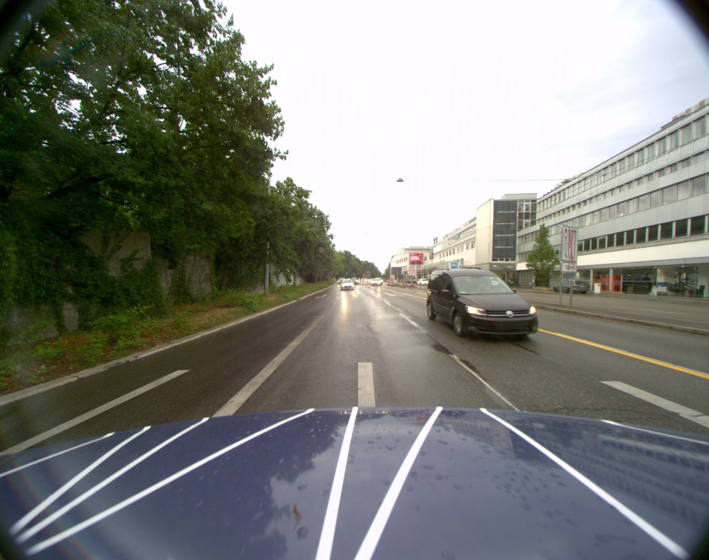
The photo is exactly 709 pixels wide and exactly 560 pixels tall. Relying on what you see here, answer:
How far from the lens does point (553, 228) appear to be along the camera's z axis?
138 ft

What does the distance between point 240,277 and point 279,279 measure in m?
5.97

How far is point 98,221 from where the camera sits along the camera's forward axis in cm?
701

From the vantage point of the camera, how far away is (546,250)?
3756cm

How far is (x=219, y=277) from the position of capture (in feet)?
56.7

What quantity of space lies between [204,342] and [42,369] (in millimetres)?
3067

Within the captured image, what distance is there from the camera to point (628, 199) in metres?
28.0

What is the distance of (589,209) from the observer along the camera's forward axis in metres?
33.7

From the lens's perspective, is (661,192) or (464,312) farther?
(661,192)

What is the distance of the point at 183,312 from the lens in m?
11.0

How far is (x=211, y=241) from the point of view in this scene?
28.7ft

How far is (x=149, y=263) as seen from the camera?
8861 millimetres

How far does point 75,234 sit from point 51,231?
0.56 metres

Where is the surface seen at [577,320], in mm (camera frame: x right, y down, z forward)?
(7961, 1368, 8969)

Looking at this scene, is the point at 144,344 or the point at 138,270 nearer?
the point at 144,344

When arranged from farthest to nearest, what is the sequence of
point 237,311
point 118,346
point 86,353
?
point 237,311
point 118,346
point 86,353

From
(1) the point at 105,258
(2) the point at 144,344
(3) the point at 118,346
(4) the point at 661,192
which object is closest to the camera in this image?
(3) the point at 118,346

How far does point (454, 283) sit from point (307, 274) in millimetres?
35870

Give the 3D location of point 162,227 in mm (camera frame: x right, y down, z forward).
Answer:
(-8986, -2572, 11570)

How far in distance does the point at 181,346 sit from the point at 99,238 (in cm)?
387

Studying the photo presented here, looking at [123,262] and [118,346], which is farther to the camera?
[123,262]

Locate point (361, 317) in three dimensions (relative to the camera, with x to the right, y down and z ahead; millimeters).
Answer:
(227, 1470, 10658)

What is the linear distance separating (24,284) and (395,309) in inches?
483
